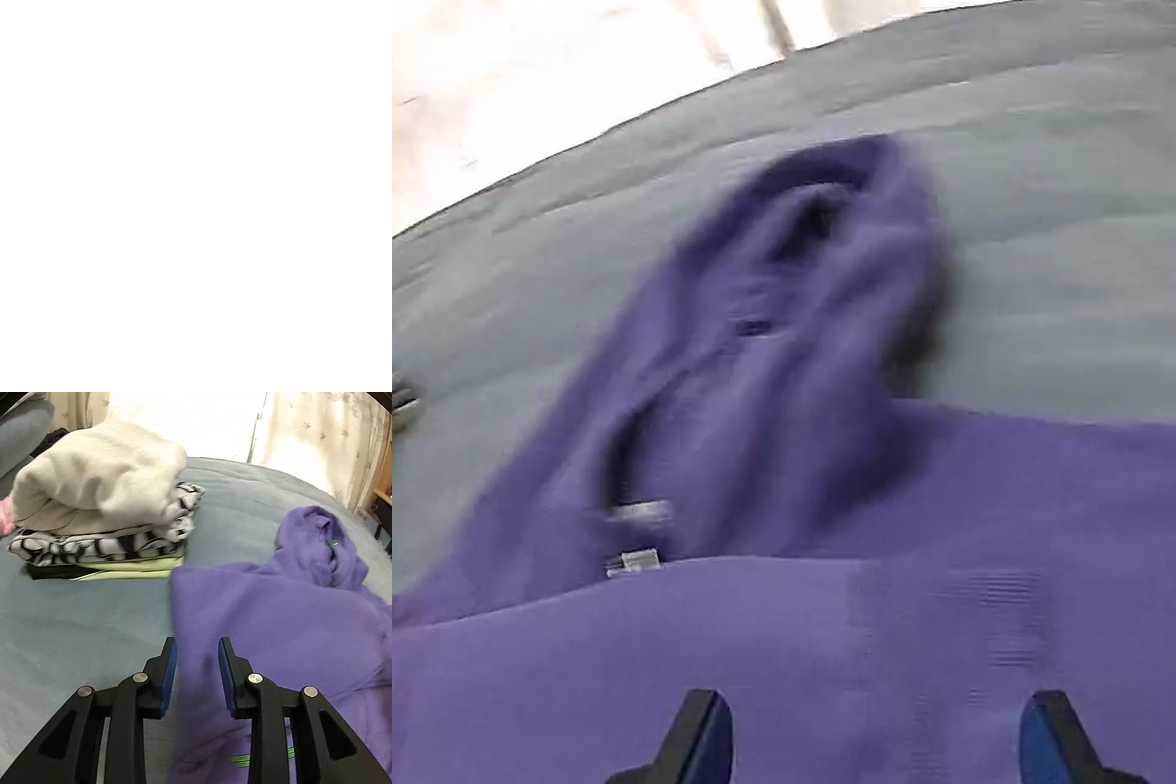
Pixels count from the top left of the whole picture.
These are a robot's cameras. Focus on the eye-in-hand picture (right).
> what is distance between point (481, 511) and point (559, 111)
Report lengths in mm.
980 mm
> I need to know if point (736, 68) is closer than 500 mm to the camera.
no
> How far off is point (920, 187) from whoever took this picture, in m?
0.367 m
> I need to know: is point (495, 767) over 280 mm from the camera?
no
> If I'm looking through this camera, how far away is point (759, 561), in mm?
235 mm
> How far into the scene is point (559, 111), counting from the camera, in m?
1.125 m
